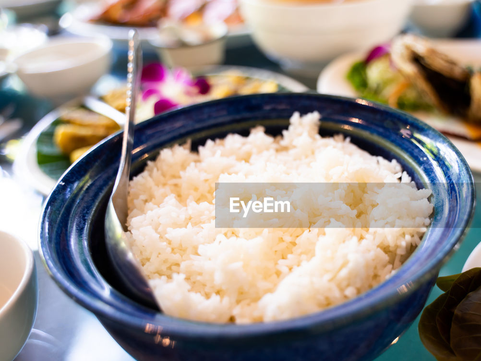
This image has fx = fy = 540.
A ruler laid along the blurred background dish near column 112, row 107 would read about 10 inches.
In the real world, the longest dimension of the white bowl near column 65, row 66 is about 4 inches.
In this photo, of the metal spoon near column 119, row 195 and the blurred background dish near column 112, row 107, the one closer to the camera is the metal spoon.
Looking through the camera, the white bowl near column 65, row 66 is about 23 inches away.
